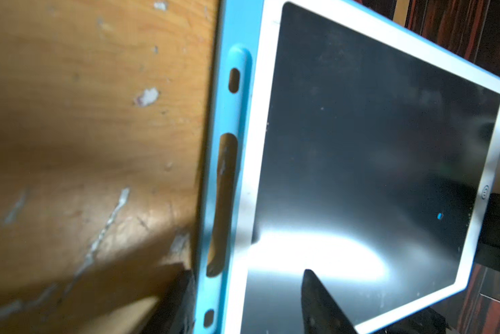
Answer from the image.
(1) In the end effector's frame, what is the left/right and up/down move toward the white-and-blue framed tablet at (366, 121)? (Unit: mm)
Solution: The gripper should go 70 mm right and 44 mm up.
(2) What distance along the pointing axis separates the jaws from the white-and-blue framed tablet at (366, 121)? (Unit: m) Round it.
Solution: 0.06 m ahead.
